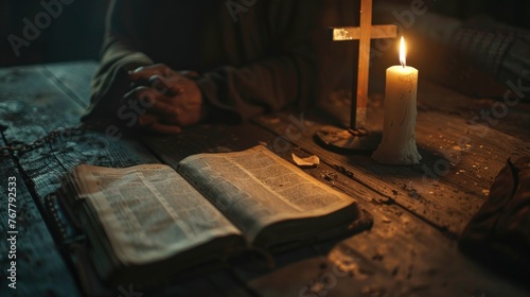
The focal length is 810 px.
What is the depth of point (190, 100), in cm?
117.2
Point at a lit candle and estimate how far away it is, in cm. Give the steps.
Position in the image: (400, 116)
Edges: (396, 164), (402, 37)
Apparent size = √((402 - 396)² + (164 - 37)²) = 127 px
True size ≈ 15.5 cm
Distance from the camera = focal length · true size / apparent size = 810 · 15.5 / 127 = 98.9 cm
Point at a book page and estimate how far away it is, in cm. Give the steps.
Position in the image: (259, 188)
Edges: (178, 171), (352, 203)
Apparent size = √((352 - 178)² + (203 - 171)²) = 177 px
True size ≈ 19.5 cm
Distance from the camera = focal length · true size / apparent size = 810 · 19.5 / 177 = 89.2 cm
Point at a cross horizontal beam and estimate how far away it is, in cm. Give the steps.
Position in the image: (356, 32)
Edges: (331, 34), (396, 31)
Apparent size = √((396 - 331)² + (34 - 31)²) = 65 px
True size ≈ 8.7 cm
Distance from the camera = focal length · true size / apparent size = 810 · 8.7 / 65 = 108.4 cm
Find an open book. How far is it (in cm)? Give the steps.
Position in the image: (199, 211)
Edges: (74, 217), (356, 203)
Apparent size = √((356 - 74)² + (217 - 203)²) = 282 px
True size ≈ 29.6 cm
Distance from the camera = focal length · true size / apparent size = 810 · 29.6 / 282 = 85.0 cm
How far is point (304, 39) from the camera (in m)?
1.234
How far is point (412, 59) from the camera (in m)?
1.453
